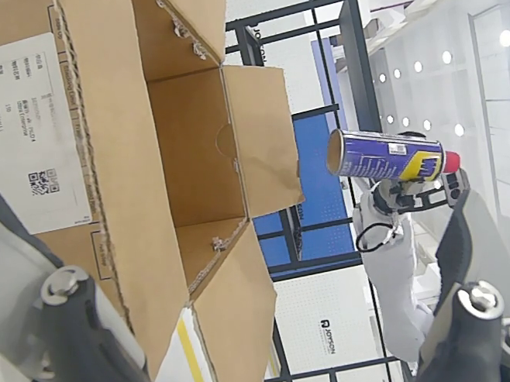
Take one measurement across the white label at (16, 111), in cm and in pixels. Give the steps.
True span ≈ 12.7 cm
Opposite edges: (3, 45), (42, 231)
Span in the image = sqrt((42 - 3)^2 + (231 - 45)^2) = 190 px
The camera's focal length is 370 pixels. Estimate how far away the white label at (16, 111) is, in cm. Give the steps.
Depth = focal length * true span / span in the image = 370 * 12.7 / 190 = 24.7 cm
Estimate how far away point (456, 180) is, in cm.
60.9
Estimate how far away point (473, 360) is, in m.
0.070
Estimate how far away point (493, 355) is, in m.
0.072
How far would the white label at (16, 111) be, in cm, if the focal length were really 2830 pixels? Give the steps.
Depth = focal length * true span / span in the image = 2830 * 12.7 / 190 = 189.2 cm
